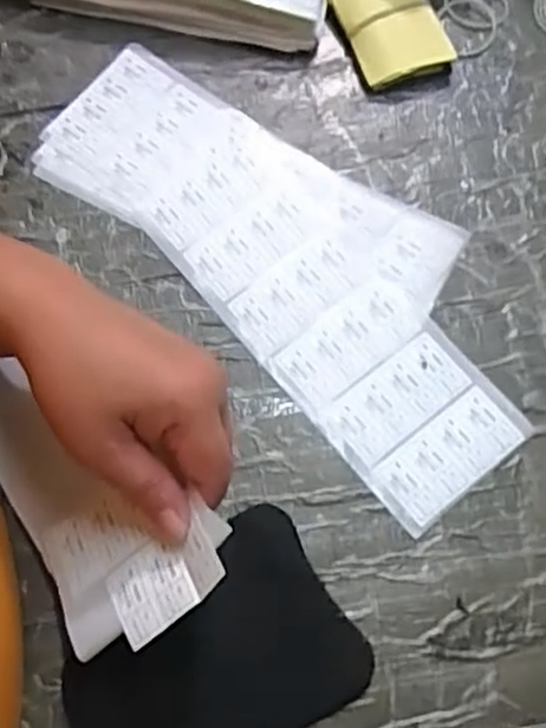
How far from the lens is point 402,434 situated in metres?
0.436

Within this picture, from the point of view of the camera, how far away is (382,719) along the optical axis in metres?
0.380

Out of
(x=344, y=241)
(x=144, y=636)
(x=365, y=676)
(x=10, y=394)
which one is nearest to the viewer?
(x=144, y=636)

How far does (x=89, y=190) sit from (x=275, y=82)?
14.3 centimetres

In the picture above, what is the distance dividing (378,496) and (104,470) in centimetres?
16.2

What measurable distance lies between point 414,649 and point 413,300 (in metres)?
0.197

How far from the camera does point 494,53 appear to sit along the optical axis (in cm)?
53.7

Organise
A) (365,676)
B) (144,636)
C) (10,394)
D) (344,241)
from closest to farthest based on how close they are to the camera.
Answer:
(144,636), (365,676), (10,394), (344,241)

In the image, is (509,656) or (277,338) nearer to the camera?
(509,656)

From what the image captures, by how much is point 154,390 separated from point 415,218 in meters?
0.240

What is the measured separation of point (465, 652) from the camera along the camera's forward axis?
0.395 m

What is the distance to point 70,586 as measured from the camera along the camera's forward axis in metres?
0.362

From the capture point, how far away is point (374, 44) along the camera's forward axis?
52.2 centimetres

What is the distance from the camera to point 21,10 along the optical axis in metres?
0.525

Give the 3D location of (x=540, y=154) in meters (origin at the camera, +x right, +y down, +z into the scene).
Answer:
(0.171, -0.133, 0.511)

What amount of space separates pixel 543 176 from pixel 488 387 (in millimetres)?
149

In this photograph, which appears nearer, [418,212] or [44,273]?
[44,273]

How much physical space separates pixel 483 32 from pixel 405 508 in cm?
33.7

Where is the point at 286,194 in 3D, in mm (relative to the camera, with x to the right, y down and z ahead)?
(8, -103, 484)

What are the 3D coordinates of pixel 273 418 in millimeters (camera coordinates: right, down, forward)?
(0, 32, 435)

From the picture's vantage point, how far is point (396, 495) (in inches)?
16.67

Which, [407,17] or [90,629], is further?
[407,17]

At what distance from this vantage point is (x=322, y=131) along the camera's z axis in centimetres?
50.9
